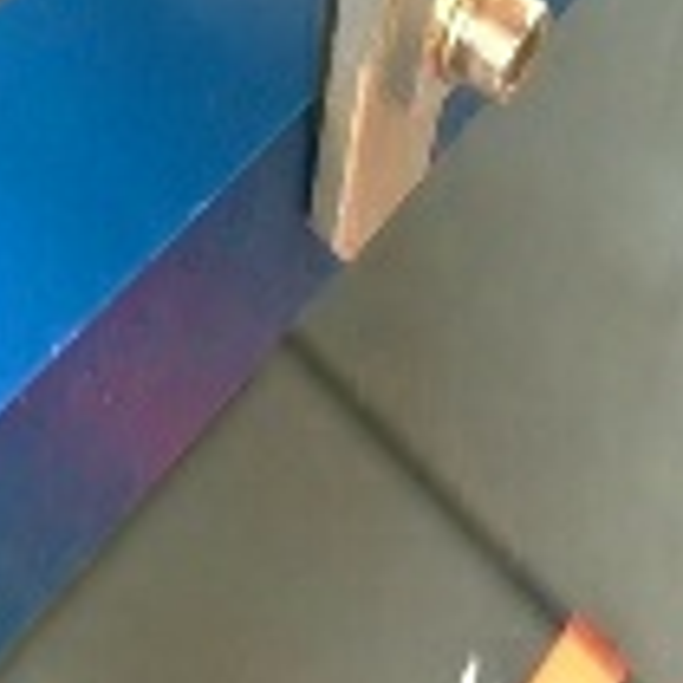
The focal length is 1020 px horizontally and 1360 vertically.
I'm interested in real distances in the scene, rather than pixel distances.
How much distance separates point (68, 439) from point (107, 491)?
0.058ft

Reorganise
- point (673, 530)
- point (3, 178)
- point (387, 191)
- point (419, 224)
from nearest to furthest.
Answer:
point (3, 178) < point (387, 191) < point (673, 530) < point (419, 224)

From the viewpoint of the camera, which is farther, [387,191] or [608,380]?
[608,380]

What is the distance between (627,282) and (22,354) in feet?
0.954

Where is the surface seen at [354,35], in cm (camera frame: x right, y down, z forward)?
(0.1, -2.9, 12.9)

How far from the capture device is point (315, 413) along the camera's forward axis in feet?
1.353

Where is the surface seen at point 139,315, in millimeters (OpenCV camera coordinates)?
(-26, -2, 127)

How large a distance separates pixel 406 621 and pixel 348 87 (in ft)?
0.873

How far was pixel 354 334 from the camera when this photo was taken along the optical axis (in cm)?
40.9

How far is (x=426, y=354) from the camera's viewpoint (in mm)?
398

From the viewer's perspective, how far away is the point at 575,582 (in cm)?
37.8

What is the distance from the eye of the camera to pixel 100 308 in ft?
0.393

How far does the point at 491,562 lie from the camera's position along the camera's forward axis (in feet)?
1.289

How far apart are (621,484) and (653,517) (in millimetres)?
13

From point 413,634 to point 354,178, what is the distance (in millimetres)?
254

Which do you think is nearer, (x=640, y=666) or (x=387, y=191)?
(x=387, y=191)

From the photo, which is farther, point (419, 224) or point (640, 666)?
point (419, 224)

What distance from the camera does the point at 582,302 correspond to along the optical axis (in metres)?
0.377

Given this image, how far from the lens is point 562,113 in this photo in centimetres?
38.0

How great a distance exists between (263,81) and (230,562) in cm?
25.5

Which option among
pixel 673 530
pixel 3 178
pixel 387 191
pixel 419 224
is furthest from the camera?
pixel 419 224

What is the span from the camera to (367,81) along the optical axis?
0.131 metres

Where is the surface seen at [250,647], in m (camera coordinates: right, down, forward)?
(-0.033, 0.081, 0.366)
